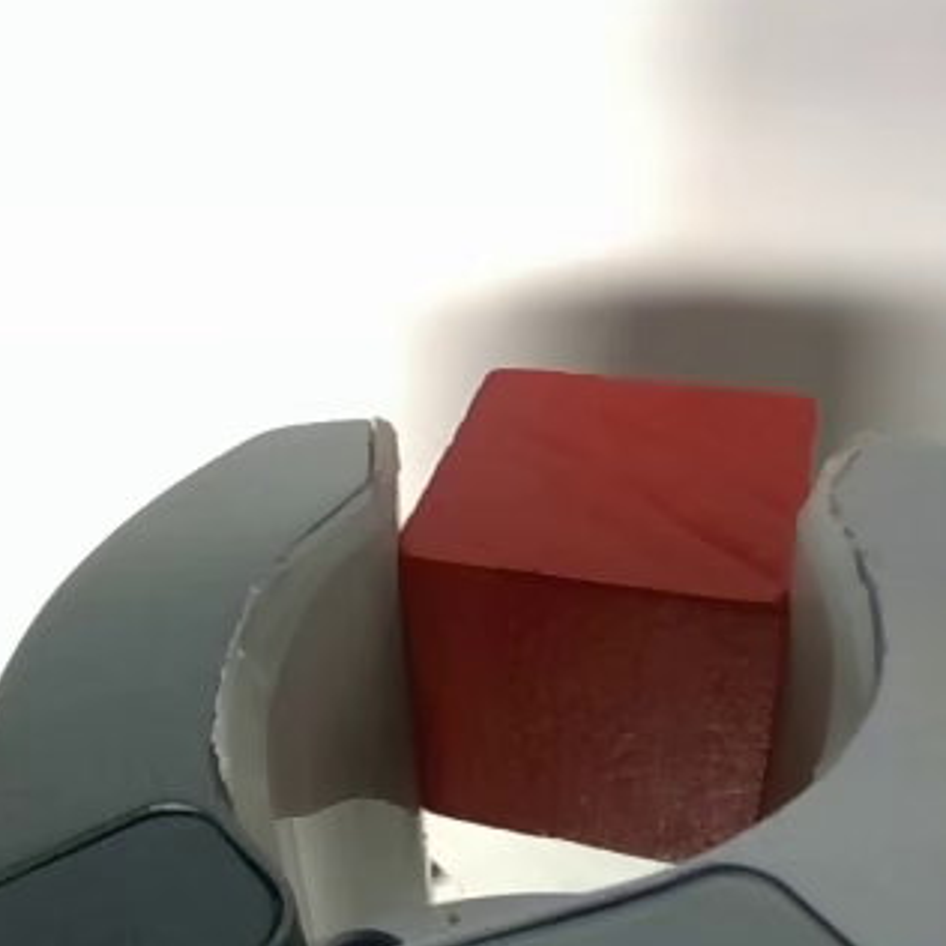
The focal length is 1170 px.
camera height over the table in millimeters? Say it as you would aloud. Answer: two hundred four millimetres
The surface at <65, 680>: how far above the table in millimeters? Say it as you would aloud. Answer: one hundred forty-three millimetres
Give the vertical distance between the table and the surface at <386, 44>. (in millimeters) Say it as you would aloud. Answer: zero millimetres
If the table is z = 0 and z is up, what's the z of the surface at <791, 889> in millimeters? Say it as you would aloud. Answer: one hundred fifty-seven millimetres
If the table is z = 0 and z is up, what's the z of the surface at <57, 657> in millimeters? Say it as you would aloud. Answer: one hundred forty-one millimetres
